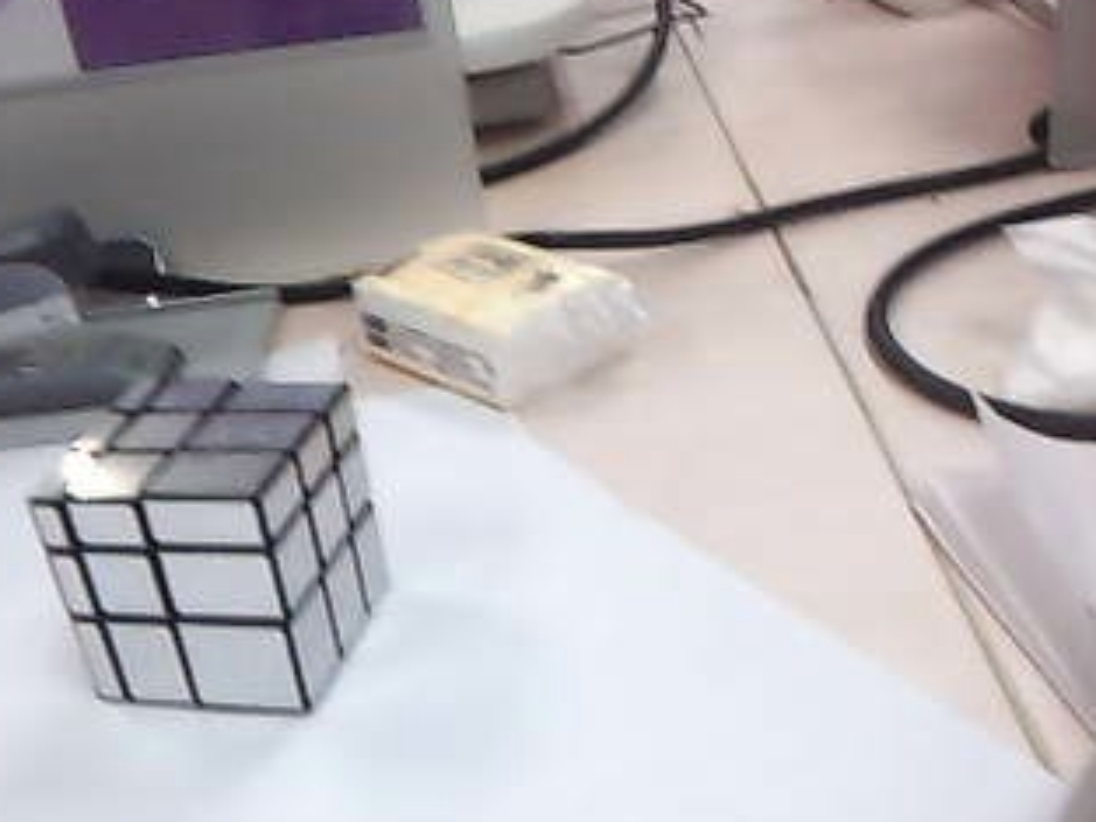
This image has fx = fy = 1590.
> What's the range from the camera to the colored cube?
By my estimate, the colored cube is 13.7 inches from the camera.
> How much jaw opening does the colored cube require?
Side to side, the width of the colored cube is about 3.2 inches.
